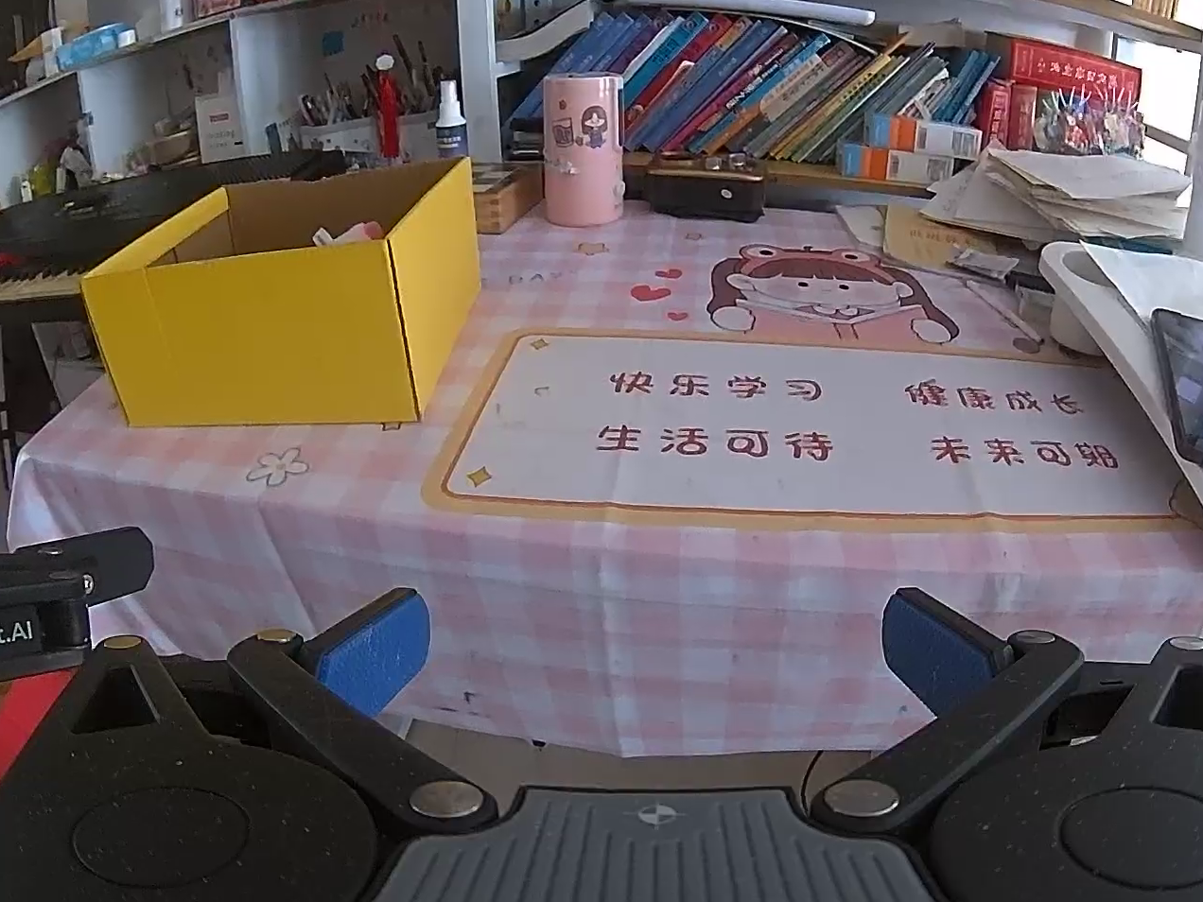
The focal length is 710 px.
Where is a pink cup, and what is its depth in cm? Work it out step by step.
Location: (583, 149)
Edge pixels: (543, 152), (623, 150)
Apparent size = sqrt((623 - 543)**2 + (152 - 150)**2) = 80 px
True size ~ 8.3 cm
Depth = focal length * true size / apparent size = 710 * 8.3 / 80 = 73.7 cm
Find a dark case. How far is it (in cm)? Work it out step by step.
Location: (706, 185)
Edge pixels: (645, 188), (765, 188)
Apparent size = 765 - 645 = 120 px
True size ~ 13.2 cm
Depth = focal length * true size / apparent size = 710 * 13.2 / 120 = 78.1 cm
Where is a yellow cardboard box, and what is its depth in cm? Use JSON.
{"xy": [291, 319], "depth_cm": 37.1}
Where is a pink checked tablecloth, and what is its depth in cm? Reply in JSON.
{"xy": [678, 554], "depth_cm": 33.0}
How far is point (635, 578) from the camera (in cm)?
33.7
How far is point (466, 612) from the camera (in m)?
0.367
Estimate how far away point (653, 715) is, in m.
0.394
